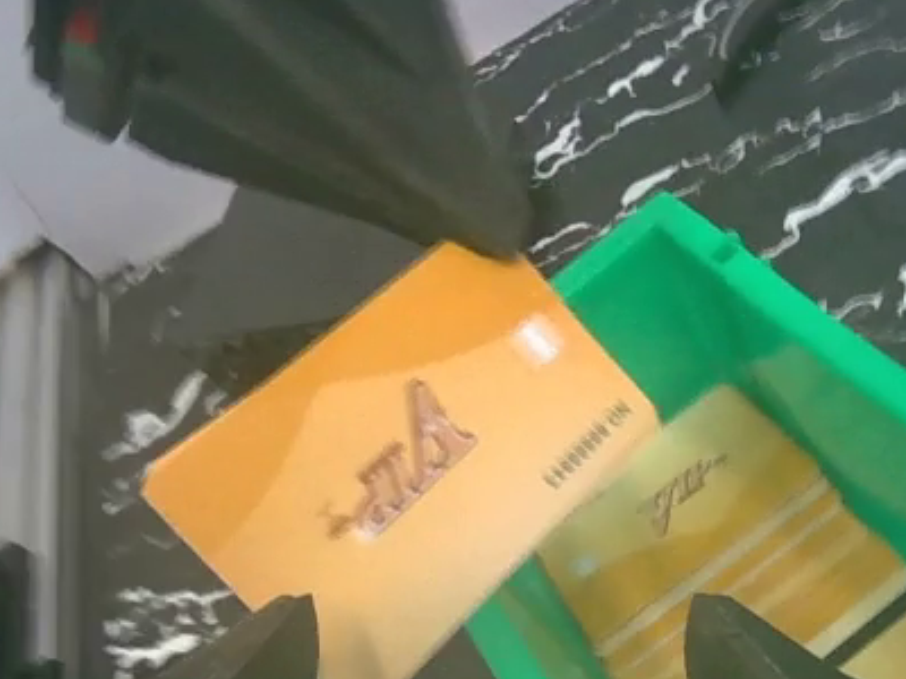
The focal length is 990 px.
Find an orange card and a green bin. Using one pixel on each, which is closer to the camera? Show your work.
Orange card: at (372, 487), depth ≈ 17.1 cm
Green bin: at (687, 306), depth ≈ 30.4 cm
Compare the depths: 17.1 < 30.4
Closer to the camera: orange card
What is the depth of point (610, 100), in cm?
44.3
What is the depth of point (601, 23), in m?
0.47
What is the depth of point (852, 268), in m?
0.34
